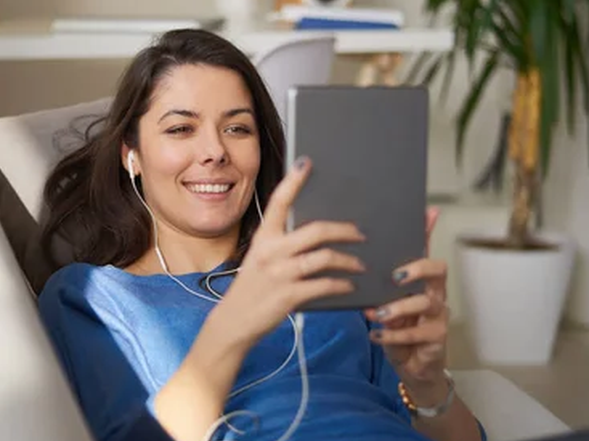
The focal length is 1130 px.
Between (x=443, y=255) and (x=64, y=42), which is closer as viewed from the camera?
(x=64, y=42)

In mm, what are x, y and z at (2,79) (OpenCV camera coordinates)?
(-881, -426, 3376)

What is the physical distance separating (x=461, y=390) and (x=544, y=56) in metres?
1.59

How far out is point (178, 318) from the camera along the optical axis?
1345 mm

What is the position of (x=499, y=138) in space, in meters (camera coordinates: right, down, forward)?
(0.69, -0.28, 3.88)

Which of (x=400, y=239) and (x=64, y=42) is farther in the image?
(x=64, y=42)

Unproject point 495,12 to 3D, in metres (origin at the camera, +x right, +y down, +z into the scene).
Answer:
(0.53, -0.56, 3.04)

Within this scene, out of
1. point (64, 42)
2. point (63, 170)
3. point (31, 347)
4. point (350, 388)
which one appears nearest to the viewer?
point (31, 347)

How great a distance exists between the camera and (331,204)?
3.50ft

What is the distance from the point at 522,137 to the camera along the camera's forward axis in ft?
10.5

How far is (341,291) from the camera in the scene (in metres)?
1.07

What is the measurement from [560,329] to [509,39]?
933mm

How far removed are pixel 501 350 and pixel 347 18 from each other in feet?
3.33

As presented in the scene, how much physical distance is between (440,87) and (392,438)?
8.82 ft

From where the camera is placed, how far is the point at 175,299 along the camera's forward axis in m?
1.40

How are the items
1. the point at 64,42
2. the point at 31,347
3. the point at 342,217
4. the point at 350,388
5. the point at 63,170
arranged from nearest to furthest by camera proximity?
the point at 31,347, the point at 342,217, the point at 350,388, the point at 63,170, the point at 64,42

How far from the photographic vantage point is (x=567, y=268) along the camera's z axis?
10.5ft

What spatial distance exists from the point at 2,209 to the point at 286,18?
1561 millimetres

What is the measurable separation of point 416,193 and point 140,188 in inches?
21.7

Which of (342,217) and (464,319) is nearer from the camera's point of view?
(342,217)

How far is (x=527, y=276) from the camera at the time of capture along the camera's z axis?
3.12 metres

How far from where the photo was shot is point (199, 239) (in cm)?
148

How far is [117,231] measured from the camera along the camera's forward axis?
4.89 feet
